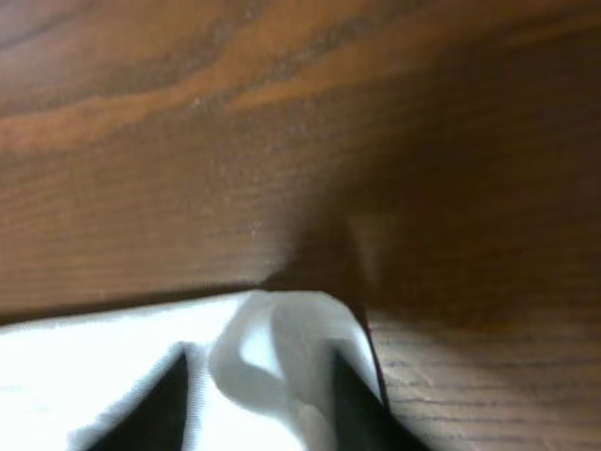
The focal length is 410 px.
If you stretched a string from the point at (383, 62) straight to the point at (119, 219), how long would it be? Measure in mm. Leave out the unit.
102

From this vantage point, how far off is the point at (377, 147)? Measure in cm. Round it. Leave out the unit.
11

